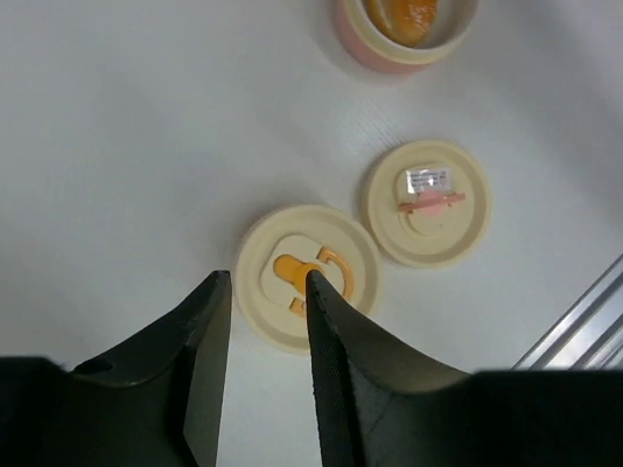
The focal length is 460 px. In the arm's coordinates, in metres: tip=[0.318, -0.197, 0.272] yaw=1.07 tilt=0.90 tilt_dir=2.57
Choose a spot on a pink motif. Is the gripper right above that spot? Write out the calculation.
Pink motif: at (426, 201)
Where the gripper would land: (245, 254)
Gap right in the image ≈ 0.159 m
Gap up in the image ≈ 0.043 m
Image right, in the arm's axes = (cos(yaw), sin(yaw)) = (cos(1.07), sin(1.07)) = (0.480, 0.877)
Image up, in the arm's axes = (-sin(yaw), cos(yaw)) = (-0.877, 0.480)
Move = gap right · image right + gap up · image up = 0.159 · (0.480, 0.877) + 0.043 · (-0.877, 0.480) = (0.039, 0.160) m
New position = tip + move = (0.318, -0.197) + (0.039, 0.160) = (0.357, -0.037) m
Distance to move = √(0.039² + 0.160²) = 0.165 m
Lined up (within 0.02 m)? 0.165 ≥ 0.02, so no
